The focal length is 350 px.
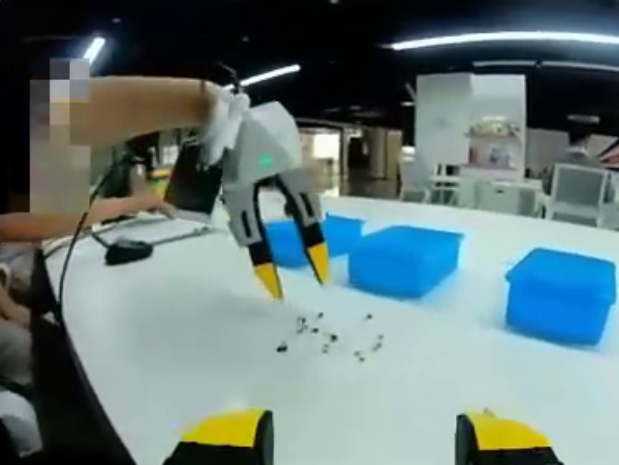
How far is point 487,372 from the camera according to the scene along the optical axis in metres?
0.241

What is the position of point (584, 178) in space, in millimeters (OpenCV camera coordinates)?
(1991, -439, 1965)

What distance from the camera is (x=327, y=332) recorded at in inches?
13.03

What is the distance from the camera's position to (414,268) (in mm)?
399

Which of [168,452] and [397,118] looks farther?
[397,118]

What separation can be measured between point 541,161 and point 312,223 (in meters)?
4.949

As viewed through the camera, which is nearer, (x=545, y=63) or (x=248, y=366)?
(x=248, y=366)

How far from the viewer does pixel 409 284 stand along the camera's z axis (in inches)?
15.95

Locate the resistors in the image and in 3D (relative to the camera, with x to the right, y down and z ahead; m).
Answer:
[331,334], at (0.019, 0.098, 0.328)

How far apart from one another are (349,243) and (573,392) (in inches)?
17.61

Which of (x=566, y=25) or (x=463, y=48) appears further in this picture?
(x=463, y=48)

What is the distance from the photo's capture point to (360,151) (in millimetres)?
4445

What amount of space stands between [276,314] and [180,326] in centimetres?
10.7

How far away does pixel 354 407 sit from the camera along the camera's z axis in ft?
0.717

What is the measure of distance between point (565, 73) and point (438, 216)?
4684 mm

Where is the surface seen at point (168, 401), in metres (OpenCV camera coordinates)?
(-0.110, 0.122, 0.226)

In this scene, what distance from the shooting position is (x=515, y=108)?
3.390 m

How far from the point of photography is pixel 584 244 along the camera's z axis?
2.035 ft
